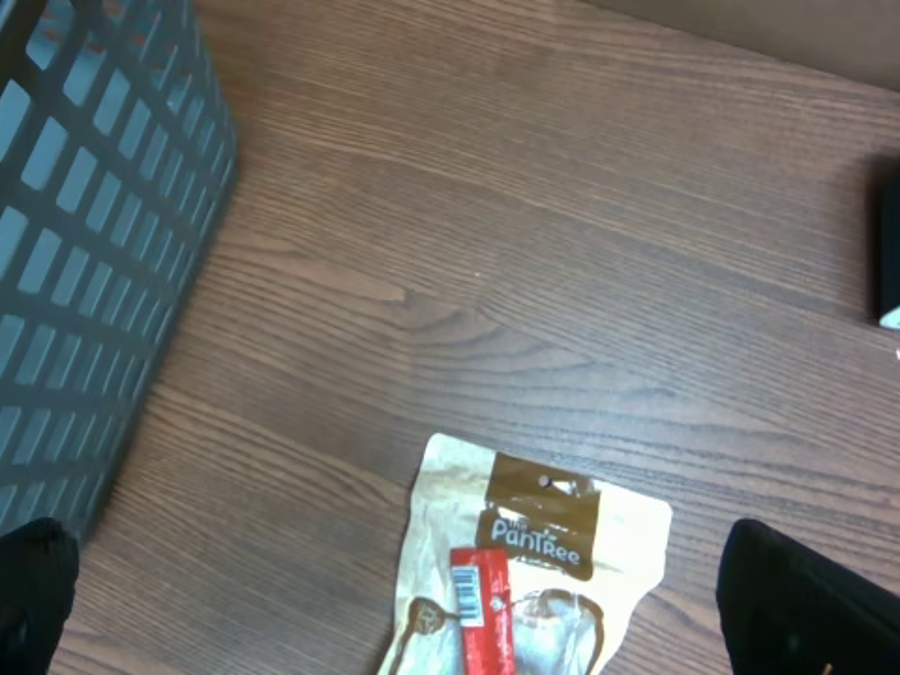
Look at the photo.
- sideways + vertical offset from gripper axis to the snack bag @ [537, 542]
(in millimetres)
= 89 to the right / 195 down
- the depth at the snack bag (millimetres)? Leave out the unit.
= 361
